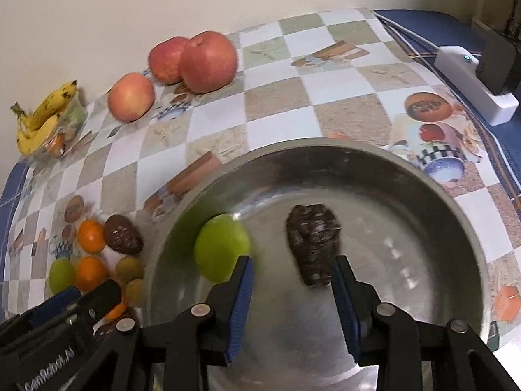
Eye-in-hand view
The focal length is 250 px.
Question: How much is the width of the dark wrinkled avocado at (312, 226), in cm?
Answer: ~3.2 centimeters.

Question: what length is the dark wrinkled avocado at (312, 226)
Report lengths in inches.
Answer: ~2.1 inches.

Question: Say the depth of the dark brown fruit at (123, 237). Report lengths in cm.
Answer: ~19.0 centimeters.

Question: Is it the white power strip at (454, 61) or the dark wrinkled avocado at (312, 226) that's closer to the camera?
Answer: The dark wrinkled avocado.

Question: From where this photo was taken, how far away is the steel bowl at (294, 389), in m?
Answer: ~0.137 meters.

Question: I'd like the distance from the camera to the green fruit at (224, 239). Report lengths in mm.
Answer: ~163 millimeters.

